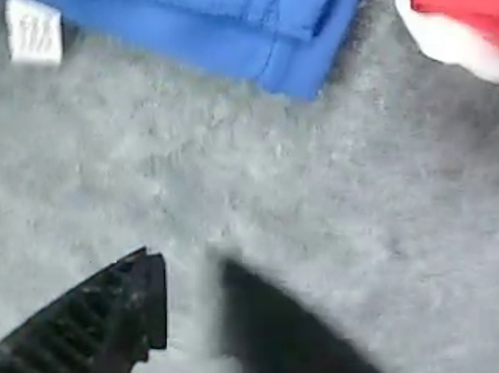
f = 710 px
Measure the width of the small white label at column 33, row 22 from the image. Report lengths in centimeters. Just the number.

1.4

